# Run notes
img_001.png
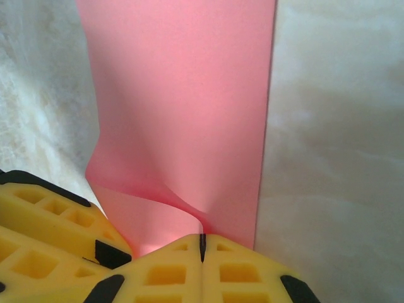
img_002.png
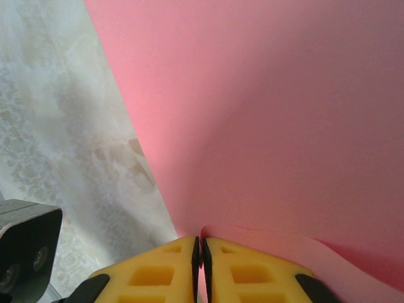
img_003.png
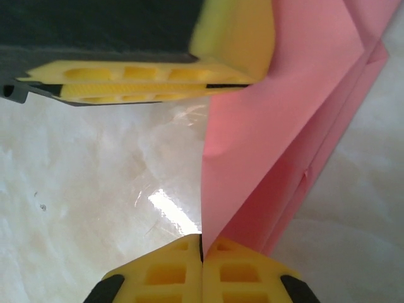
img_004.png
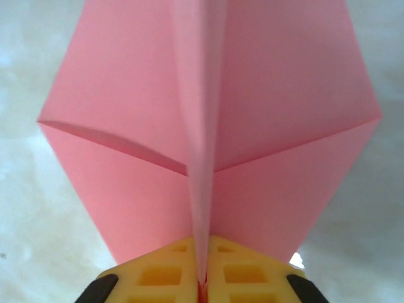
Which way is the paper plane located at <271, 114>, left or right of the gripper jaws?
right

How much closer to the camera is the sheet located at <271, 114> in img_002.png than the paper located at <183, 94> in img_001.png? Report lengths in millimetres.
37 mm

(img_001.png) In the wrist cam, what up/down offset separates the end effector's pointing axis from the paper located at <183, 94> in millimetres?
up by 52 mm

